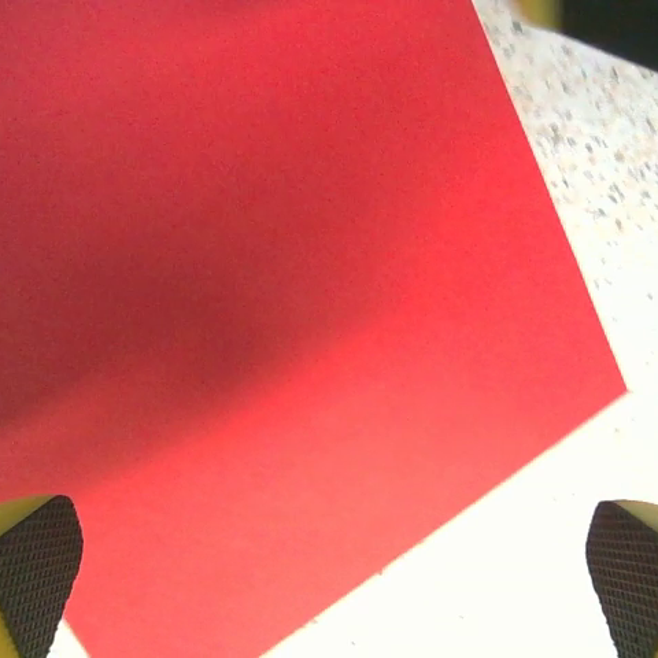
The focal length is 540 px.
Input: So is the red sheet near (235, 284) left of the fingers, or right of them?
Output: left
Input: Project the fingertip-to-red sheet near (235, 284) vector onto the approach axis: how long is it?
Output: about 7.0 cm
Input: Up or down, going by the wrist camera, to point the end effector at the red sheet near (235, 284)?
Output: up
